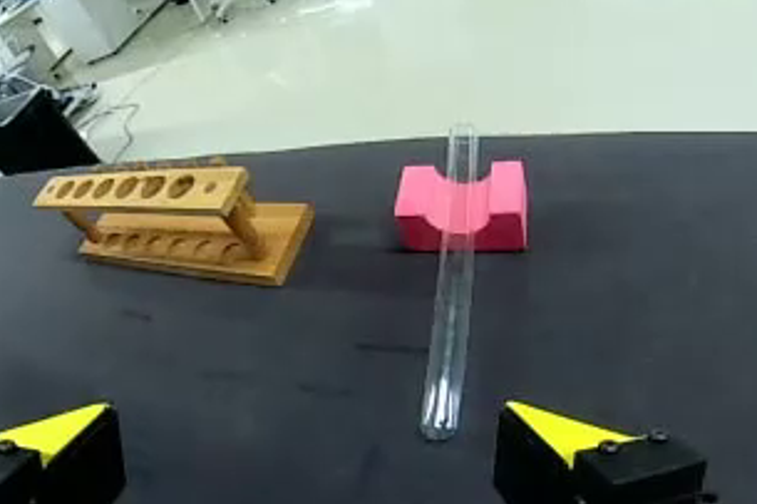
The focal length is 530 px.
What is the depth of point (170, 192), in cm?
34.8
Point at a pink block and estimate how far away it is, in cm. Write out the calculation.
Pixel: (495, 202)
Opposite edges: (395, 206), (527, 206)
Apparent size = 527 - 395 = 132 px
Physical size ≈ 8.1 cm
Depth = focal length * physical size / apparent size = 530 * 8.1 / 132 = 32.5 cm
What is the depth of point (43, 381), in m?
0.396
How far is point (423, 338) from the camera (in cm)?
30.0
